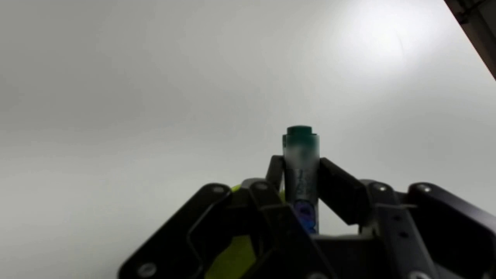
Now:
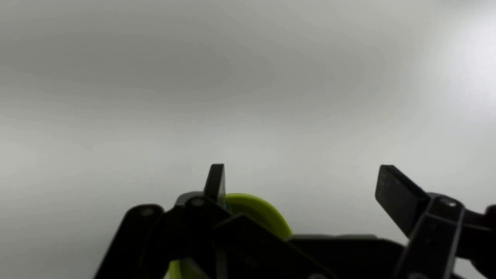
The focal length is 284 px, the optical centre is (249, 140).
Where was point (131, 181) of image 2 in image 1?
[98, 208]
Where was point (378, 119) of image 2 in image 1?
[323, 90]
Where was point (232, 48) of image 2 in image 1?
[172, 42]
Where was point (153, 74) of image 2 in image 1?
[91, 83]
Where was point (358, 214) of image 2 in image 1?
hidden
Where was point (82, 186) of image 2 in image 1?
[37, 230]
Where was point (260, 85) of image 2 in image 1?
[211, 76]
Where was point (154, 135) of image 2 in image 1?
[112, 150]
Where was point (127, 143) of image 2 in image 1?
[81, 166]
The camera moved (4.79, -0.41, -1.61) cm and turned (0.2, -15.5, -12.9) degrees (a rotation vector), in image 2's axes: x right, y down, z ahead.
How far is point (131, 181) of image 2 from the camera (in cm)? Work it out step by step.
Same point in image 1: (98, 208)
Lens distortion: small
With the camera's turn undone = (98, 208) rotated by (-0.2, 15.5, 12.9) degrees = (176, 178)
Parallax in x = 176 - 131 = 45 px
Pixels from centre = 176 - 249 = -73 px
Depth = (focal length * move right - pixels from centre * move ahead) / parallax = (284 * 4.79 - (-73) * (-1.61)) / 45 = (1360.36 - 117.53) / 45 = 1242.83 / 45 = 27.6 cm
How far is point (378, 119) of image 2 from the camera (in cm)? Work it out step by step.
Same point in image 1: (323, 90)
Lens distortion: small
With the camera's turn undone = (323, 90) rotated by (-0.2, 15.5, 12.9) degrees = (424, 114)
Parallax in x = 424 - 378 = 46 px
Pixels from centre = 424 - 249 = 175 px
Depth = (focal length * move right - pixels from centre * move ahead) / parallax = (284 * 4.79 - 175 * (-1.61)) / 46 = (1360.36 - (-281.75)) / 46 = 1642.11 / 46 = 35.7 cm
